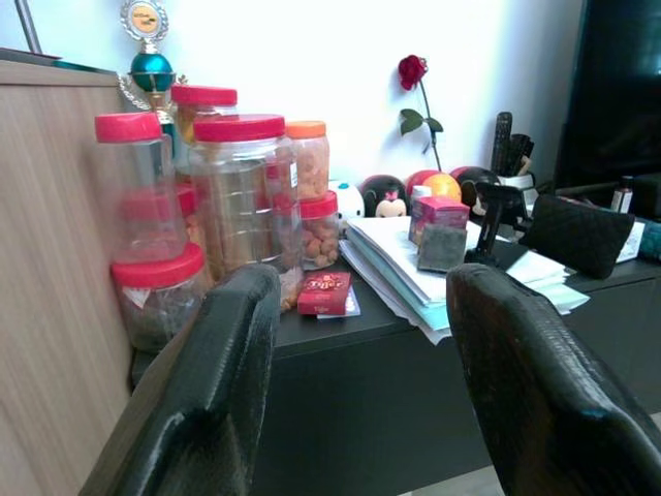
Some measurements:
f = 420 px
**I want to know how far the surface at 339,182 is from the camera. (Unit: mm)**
approximately 852 mm

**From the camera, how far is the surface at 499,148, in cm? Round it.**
approximately 97 cm

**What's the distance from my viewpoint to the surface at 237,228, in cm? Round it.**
approximately 55 cm

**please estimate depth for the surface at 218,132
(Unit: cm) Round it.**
approximately 50 cm

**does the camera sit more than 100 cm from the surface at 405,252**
nope

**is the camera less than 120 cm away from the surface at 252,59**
yep

